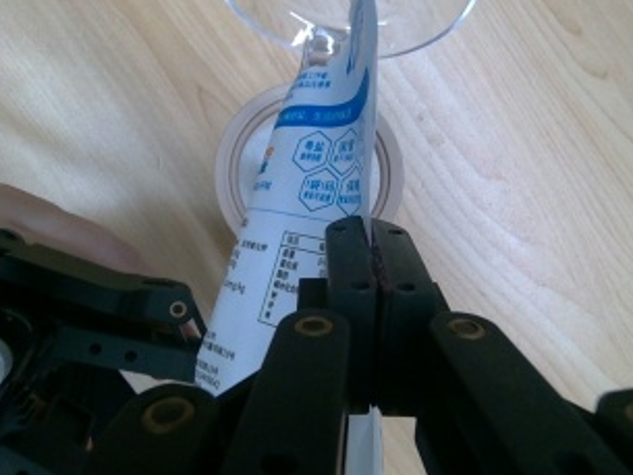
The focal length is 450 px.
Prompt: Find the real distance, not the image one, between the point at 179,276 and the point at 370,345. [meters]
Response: About 0.214 m apart.

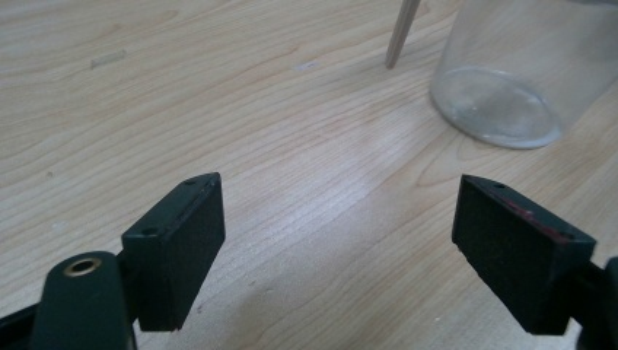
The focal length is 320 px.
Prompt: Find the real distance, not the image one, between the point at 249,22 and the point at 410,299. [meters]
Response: About 0.216 m apart.

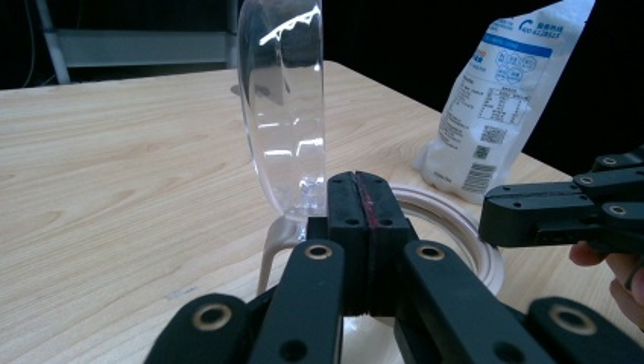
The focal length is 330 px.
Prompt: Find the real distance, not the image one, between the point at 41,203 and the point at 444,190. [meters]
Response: About 0.351 m apart.

